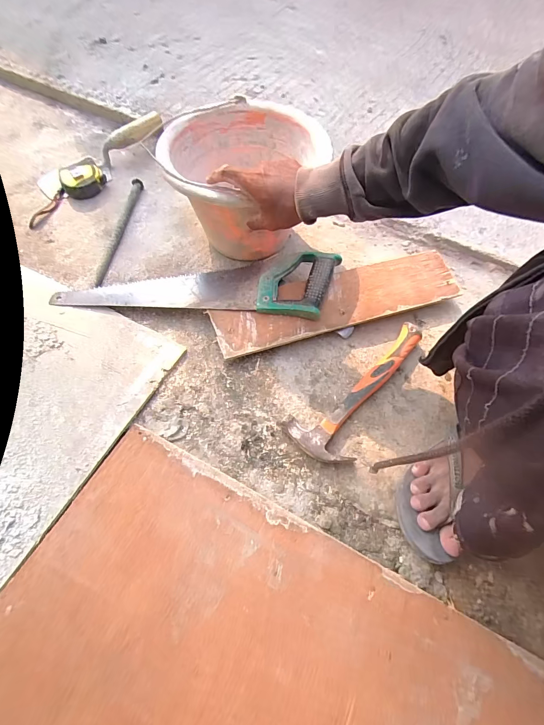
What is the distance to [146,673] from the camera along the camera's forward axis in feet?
1.09

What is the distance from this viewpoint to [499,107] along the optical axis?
273mm

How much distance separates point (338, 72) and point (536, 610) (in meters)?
1.13

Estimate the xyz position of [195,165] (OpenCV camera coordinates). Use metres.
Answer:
(-0.124, -0.321, 0.554)

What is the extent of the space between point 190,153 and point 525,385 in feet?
1.90

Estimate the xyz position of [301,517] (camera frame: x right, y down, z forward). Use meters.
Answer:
(0.036, 0.192, 0.420)

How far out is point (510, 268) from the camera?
0.60m

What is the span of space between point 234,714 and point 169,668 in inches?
2.89

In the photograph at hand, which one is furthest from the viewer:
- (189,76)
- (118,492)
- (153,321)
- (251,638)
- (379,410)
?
(189,76)

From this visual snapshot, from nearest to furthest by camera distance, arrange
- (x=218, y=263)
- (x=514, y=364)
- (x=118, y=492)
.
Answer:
(x=514, y=364)
(x=118, y=492)
(x=218, y=263)

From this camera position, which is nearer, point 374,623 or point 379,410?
point 374,623

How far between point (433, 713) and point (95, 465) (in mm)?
446

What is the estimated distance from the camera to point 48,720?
1.016 feet

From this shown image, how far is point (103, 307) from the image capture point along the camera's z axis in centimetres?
53.6

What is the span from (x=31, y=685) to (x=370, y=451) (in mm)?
429

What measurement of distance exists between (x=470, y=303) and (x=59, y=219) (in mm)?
766

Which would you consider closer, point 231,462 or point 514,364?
point 514,364

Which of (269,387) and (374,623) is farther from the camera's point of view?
(269,387)

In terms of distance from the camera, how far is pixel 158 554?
38.4 cm

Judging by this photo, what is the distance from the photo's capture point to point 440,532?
404 millimetres

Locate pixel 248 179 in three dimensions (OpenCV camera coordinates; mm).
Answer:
(-28, -220, 408)

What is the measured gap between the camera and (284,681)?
33.5cm

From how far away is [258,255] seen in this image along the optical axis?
0.59 meters
